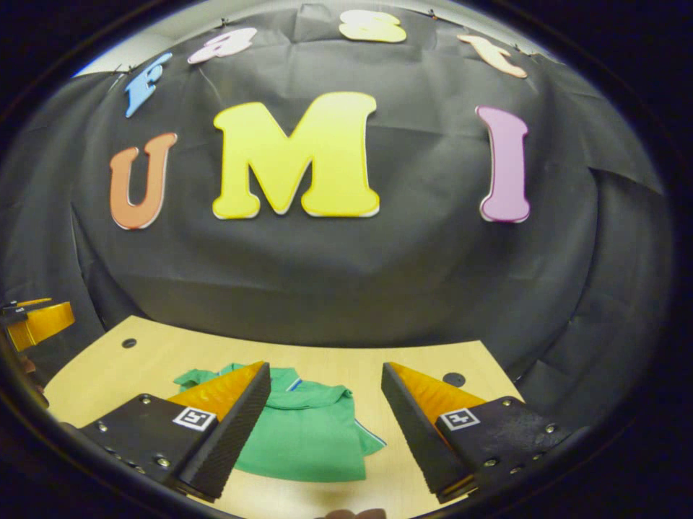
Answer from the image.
Q: How far would I have to move to get from the wooden desk at pixel 151,356 to pixel 356,168 in a straight line?
A: 70.5 centimeters
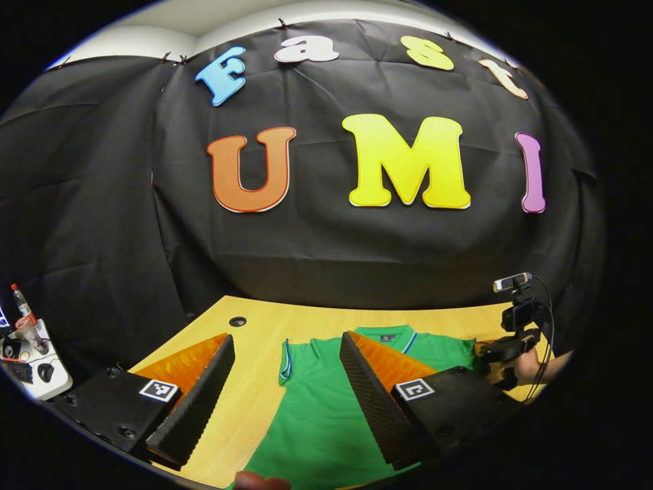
Q: How far would I have to move to get from pixel 339,113 to pixel 154,216 in a straight line?
A: 73.1 centimeters
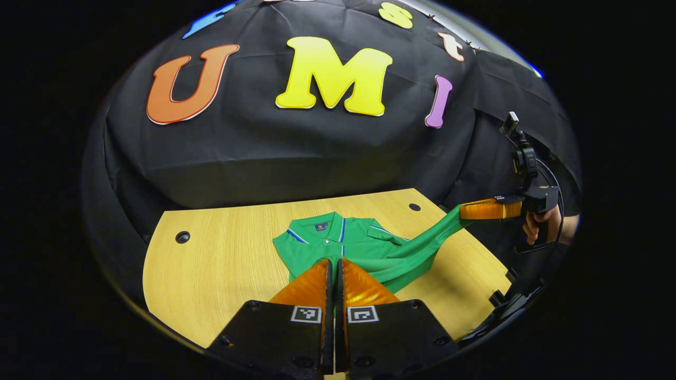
Q: How far would I have to move to get from the green shirt at pixel 338,243 to pixel 349,268 in a straight line?
A: 29.3 centimeters
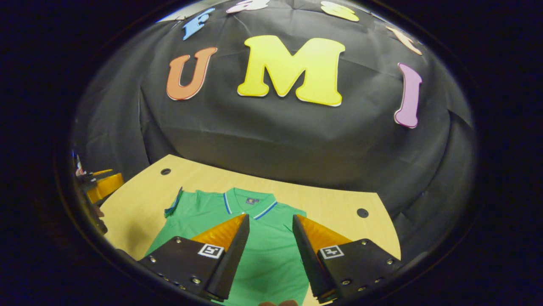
Q: How far would I have to move to get from the shirt at pixel 267,259 to the collar at pixel 250,203 in a straight line?
A: 21.9 centimeters
